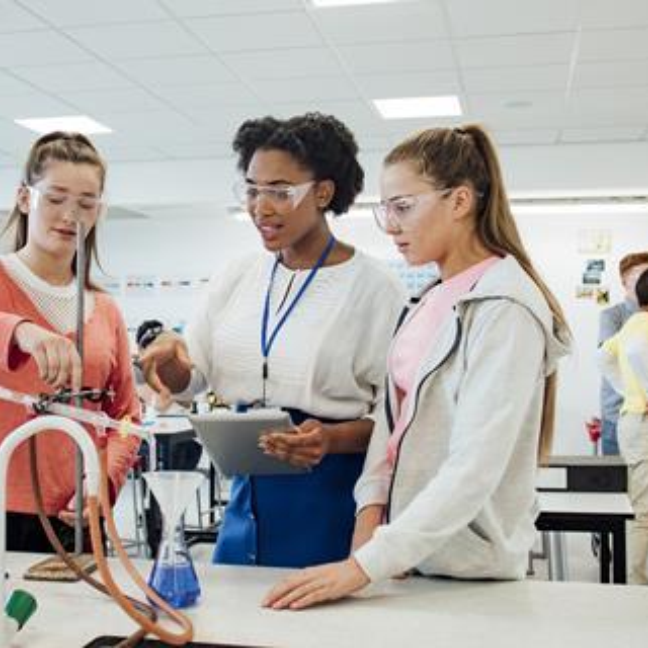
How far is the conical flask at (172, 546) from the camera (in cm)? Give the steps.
Endpoints: (174, 470), (174, 607)
True size ~ 18.7 cm
Size in the image = 607 - 470 = 137 px
Focal length ~ 840 px
Depth = focal length * true size / size in the image = 840 * 18.7 / 137 = 114.7 cm
